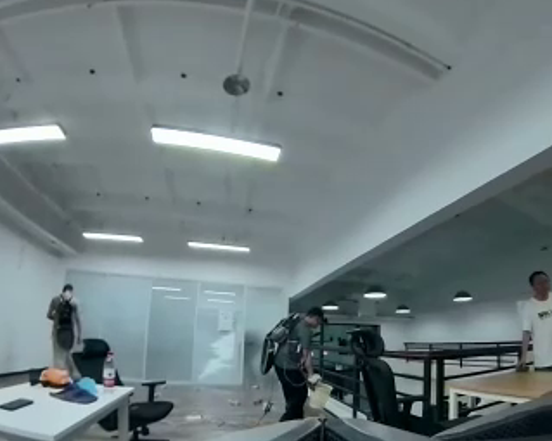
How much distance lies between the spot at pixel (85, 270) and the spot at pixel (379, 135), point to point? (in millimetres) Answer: about 6217 millimetres
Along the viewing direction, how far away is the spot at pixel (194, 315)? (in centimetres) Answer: about 538.9 centimetres
